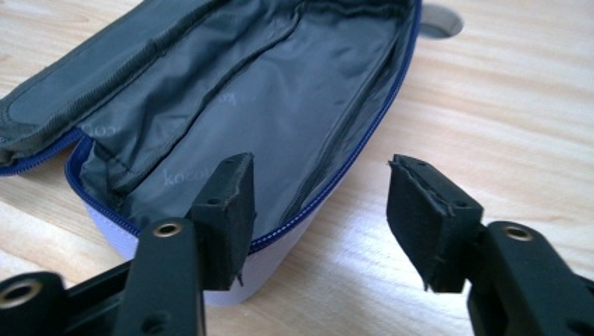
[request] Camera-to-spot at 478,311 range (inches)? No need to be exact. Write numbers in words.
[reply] three inches
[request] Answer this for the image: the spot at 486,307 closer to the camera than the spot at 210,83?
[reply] yes
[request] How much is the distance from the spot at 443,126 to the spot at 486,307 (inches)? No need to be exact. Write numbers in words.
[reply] six inches
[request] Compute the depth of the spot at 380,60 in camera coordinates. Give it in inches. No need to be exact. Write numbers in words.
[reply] eight inches
